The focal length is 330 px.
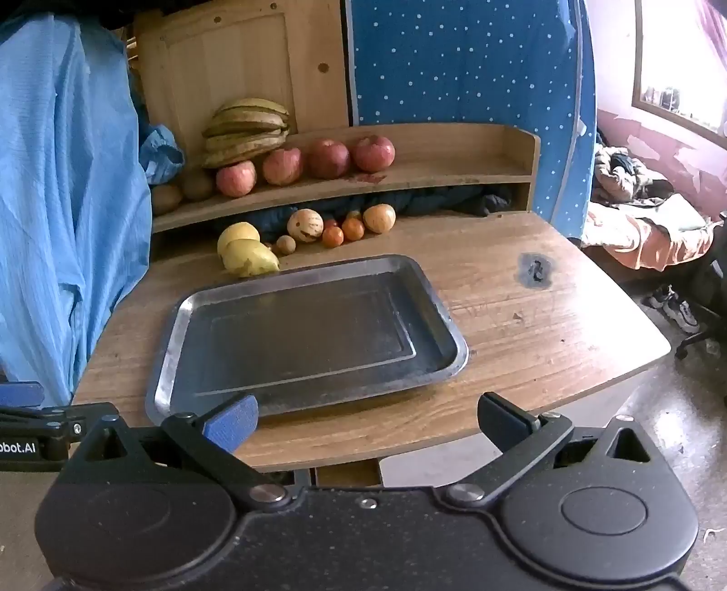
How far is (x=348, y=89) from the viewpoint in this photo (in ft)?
1.55

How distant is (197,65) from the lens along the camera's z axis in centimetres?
39.3

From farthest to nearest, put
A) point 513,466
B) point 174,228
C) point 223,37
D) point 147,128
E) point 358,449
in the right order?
point 174,228 → point 147,128 → point 223,37 → point 358,449 → point 513,466

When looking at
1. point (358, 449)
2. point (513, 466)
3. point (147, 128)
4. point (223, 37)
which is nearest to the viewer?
point (513, 466)

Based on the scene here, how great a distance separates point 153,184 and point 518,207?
617 millimetres

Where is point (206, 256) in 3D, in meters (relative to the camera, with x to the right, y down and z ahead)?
(-0.248, -0.086, 0.479)

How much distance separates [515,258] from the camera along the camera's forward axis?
0.42 m

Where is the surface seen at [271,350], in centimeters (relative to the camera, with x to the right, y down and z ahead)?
(-9.4, 3.7, 32.5)

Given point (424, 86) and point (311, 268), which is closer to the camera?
point (311, 268)

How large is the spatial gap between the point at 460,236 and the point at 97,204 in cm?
52.9

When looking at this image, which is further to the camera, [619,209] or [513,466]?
[619,209]

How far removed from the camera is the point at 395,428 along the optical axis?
0.26 metres

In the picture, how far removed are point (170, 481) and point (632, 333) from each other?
42.1cm

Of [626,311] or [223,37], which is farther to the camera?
[223,37]

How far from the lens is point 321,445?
9.71 inches

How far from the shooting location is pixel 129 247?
405 mm

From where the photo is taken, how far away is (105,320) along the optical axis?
365mm

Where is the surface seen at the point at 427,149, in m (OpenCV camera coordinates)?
(0.104, -0.285, 0.543)

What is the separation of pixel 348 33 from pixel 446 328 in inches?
18.65

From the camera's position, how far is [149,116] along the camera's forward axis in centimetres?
42.3

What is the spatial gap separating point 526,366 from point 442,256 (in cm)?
19.7

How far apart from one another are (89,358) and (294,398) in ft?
0.95

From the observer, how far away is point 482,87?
48.1 cm
